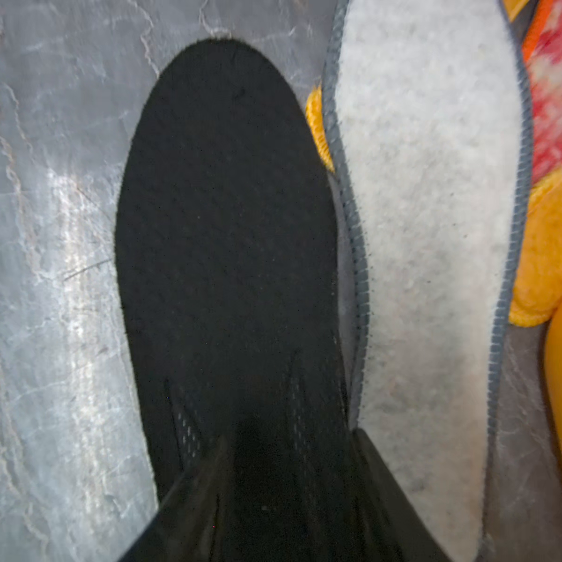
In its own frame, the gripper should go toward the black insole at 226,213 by 2 cm left and 5 cm up.
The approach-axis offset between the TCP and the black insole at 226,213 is 5 cm.
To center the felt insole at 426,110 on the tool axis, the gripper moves 6 cm right and 9 cm up.
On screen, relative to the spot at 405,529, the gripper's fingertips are higher.
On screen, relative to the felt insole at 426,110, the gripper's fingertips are lower.
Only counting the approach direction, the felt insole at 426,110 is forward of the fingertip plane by 7 cm.
